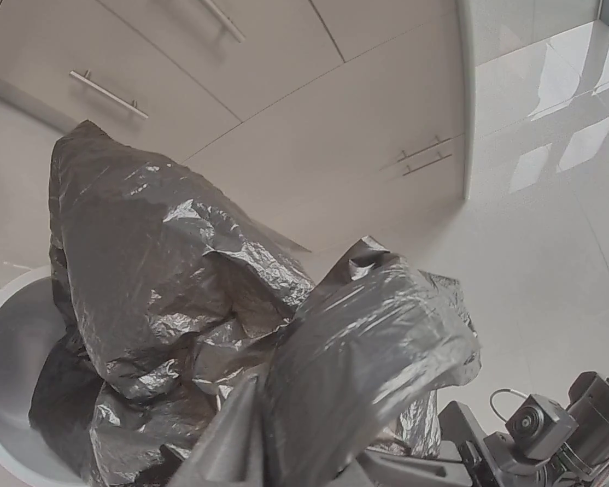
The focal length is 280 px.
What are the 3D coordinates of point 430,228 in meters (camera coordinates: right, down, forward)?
(0.487, -0.055, 1.061)

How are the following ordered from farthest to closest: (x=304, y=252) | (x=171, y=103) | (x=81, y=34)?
1. (x=304, y=252)
2. (x=171, y=103)
3. (x=81, y=34)

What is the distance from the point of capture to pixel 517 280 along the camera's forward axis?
2.842ft

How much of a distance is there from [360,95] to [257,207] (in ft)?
1.447

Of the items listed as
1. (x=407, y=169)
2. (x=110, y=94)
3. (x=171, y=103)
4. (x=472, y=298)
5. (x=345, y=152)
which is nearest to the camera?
(x=110, y=94)

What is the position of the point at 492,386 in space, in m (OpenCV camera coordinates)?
(0.629, 0.472, 0.806)

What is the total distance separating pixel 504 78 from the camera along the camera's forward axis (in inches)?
40.85

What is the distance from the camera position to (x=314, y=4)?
1.078 ft

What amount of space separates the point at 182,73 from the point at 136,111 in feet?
0.342

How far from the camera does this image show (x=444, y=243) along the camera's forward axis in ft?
3.354

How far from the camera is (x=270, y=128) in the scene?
548 millimetres

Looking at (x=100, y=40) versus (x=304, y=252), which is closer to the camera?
(x=100, y=40)

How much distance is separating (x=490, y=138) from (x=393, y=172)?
61.1cm

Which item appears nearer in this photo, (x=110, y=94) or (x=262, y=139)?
(x=110, y=94)

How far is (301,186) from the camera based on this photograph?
0.762m

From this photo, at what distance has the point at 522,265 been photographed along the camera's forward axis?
0.869m

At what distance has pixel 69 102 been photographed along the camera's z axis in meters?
0.355

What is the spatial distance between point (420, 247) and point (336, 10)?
35.04 inches

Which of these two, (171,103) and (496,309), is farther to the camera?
(496,309)

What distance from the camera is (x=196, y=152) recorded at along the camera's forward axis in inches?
22.05

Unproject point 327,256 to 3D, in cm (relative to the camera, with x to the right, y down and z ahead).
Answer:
(9.9, 5.4, 123.5)

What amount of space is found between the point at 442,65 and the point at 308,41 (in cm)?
27.6

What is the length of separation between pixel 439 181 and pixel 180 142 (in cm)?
78.6
